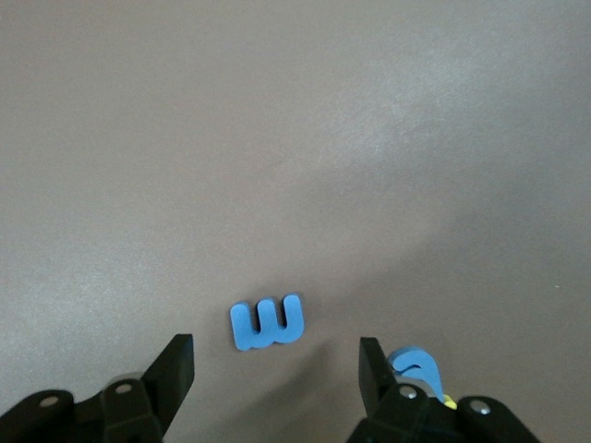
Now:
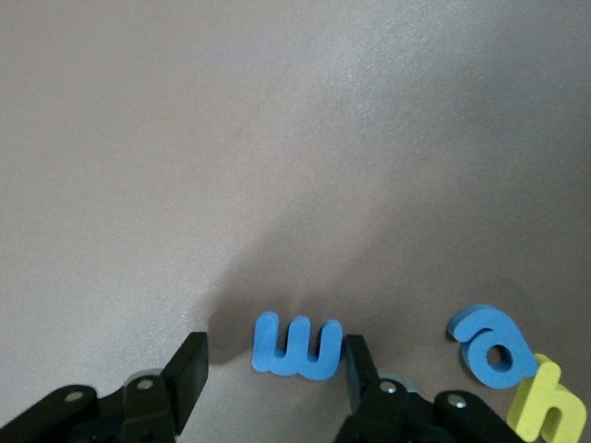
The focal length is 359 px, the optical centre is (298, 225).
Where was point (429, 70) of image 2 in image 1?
[432, 166]
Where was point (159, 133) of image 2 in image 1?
[216, 139]
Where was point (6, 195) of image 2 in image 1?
[66, 142]
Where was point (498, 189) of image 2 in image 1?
[453, 267]
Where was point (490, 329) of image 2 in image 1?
[419, 367]
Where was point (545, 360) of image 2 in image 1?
[449, 400]
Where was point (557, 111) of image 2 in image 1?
[507, 225]
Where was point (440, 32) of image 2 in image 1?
[447, 143]
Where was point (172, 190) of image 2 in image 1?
[212, 187]
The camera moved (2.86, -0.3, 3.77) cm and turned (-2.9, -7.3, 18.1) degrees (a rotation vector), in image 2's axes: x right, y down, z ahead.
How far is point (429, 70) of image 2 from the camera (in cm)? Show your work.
In image 1: (432, 166)
Lens distortion: small
With the camera's turn undone = (432, 166) rotated by (2.9, 7.3, -18.1) degrees = (458, 95)
Shift in x = 458 − 429 = 29 px
Pixels from centre = 458 − 298 = 160 px
Depth = (focal length × move right − pixels from centre × move ahead) ÷ shift = (359 × 2.86 − 160 × 3.77) ÷ 29 = (1026.74 − 603.2) ÷ 29 = 423.54 ÷ 29 = 14.6 cm
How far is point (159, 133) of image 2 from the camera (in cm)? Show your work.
In image 1: (216, 139)
Lens distortion: small
With the camera's turn undone = (216, 139) rotated by (2.9, 7.3, -18.1) degrees = (237, 145)
Shift in x = 237 − 159 = 78 px
Pixels from centre = 237 − 298 = -61 px
Depth = (focal length × move right − pixels from centre × move ahead) ÷ shift = (359 × 2.86 − (-61) × 3.77) ÷ 78 = (1026.74 − (-229.97)) ÷ 78 = 1256.71 ÷ 78 = 16.1 cm
